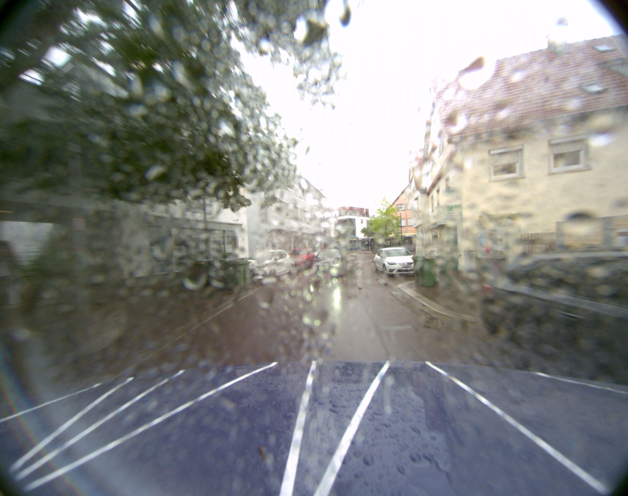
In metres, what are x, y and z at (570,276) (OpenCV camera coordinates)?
(2.51, 0.26, 2.17)

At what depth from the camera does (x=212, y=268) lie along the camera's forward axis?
26.4 feet

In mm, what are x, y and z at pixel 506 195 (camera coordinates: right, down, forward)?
(7764, -2220, 8932)

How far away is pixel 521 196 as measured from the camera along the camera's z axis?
8.76m

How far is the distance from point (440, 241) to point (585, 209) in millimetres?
7363

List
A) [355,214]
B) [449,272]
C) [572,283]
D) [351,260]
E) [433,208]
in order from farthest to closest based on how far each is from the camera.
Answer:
1. [355,214]
2. [351,260]
3. [433,208]
4. [449,272]
5. [572,283]

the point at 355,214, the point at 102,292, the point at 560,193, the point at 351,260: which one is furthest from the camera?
the point at 355,214

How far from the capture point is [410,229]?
4512 centimetres

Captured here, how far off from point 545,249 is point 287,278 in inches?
411

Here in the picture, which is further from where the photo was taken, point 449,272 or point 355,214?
point 355,214

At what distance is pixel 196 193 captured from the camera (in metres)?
7.31

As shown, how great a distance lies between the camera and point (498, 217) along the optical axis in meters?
8.65

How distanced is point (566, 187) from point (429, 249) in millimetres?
12071

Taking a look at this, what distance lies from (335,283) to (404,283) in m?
3.26

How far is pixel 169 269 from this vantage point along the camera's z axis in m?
10.6

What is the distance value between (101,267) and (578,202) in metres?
19.1

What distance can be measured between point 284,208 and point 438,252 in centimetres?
1328

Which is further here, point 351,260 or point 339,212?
point 339,212

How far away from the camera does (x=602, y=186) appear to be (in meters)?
7.91

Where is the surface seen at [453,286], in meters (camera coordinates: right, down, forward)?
(4.69, 1.24, 7.49)

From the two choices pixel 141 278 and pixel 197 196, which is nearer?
pixel 197 196

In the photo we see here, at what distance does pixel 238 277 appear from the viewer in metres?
8.04

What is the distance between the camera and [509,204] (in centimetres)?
889
